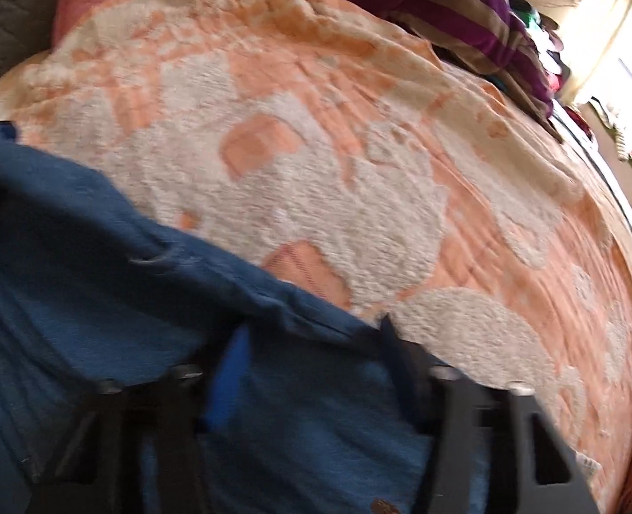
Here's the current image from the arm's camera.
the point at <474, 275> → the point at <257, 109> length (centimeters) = 19.0
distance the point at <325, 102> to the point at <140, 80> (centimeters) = 16.8
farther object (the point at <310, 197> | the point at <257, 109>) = point at <257, 109>
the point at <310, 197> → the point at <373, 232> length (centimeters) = 4.1
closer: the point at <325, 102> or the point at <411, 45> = point at <325, 102>
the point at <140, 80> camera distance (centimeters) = 16.7
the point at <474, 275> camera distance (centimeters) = 15.8
